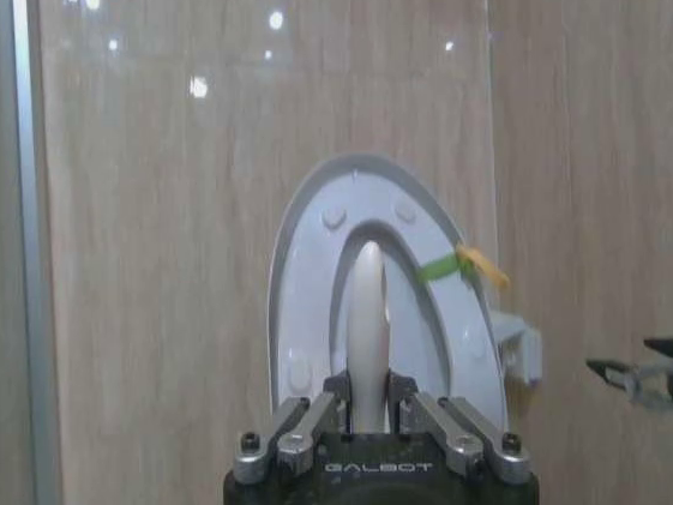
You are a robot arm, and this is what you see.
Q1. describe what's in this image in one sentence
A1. A robot gripper labeled GALBOT holds a long white object in front of a raised white toilet seat and lid with a green and yellow strip tied on the seat, against a glossy beige wall.

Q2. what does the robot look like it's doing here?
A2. It seems to be working at a toilet with a white tool in its gripper, possibly cleaning it.

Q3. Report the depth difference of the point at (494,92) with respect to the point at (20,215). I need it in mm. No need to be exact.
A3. 339 mm

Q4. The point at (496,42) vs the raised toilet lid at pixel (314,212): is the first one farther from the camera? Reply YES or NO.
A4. YES

